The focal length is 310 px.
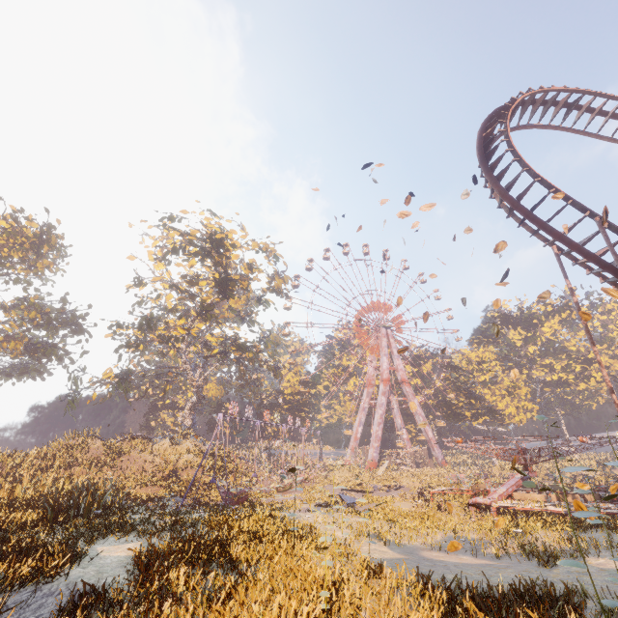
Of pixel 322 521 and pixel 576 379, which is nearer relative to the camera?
pixel 322 521

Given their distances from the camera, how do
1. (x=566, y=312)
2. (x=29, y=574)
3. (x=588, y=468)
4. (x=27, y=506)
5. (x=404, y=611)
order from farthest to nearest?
(x=566, y=312) > (x=27, y=506) > (x=29, y=574) > (x=404, y=611) > (x=588, y=468)

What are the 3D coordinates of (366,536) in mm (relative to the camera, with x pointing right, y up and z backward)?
(2031, -8038, -10922)

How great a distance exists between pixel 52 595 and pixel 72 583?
1.81 ft

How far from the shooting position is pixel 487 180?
664 inches

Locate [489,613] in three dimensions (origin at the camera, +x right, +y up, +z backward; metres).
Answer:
(2.94, -4.98, -5.05)

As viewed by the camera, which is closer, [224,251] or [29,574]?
[29,574]

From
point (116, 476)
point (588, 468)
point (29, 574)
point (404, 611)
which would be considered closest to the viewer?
point (588, 468)

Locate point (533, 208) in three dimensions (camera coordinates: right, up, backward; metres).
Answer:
(10.44, 4.69, -14.37)

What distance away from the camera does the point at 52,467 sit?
26422 mm

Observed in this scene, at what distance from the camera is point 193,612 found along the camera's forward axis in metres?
5.20

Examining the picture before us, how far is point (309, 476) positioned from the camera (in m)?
38.6

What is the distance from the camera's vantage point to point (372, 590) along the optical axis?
6.30 meters

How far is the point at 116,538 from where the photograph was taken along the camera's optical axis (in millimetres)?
9727

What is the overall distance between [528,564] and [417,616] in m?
6.36

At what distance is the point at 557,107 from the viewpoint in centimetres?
1986

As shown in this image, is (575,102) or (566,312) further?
(566,312)

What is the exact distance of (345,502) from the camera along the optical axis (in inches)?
865

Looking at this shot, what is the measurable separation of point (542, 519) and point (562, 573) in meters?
7.51

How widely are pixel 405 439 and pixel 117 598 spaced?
211 feet

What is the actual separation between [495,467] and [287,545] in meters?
50.3

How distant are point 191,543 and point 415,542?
313 inches

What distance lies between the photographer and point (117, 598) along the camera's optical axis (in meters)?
5.98
